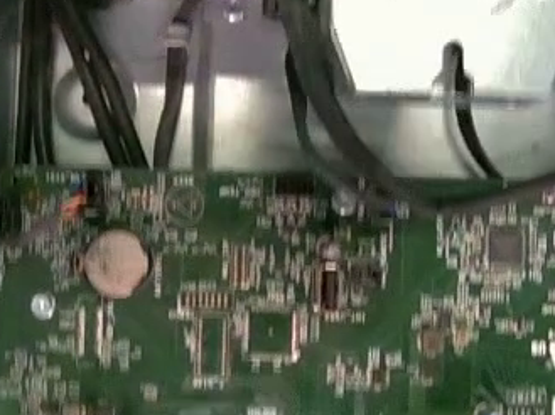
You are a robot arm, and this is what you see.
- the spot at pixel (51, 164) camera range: 220 mm.
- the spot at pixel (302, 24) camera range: 143 mm.
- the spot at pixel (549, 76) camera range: 136 mm.
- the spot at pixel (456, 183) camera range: 216 mm.
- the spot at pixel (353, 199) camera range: 213 mm.
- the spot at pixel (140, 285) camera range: 208 mm.
